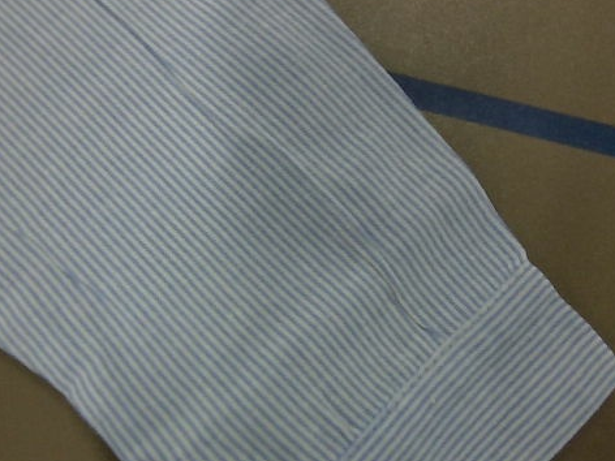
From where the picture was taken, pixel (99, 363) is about 17.2 cm away.
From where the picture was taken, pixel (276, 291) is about 17.8 cm away.
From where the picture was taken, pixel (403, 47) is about 19.5 cm away.
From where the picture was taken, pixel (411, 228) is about 18.2 cm away.
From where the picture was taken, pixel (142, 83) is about 19.2 cm away.
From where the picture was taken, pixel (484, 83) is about 19.2 cm away.
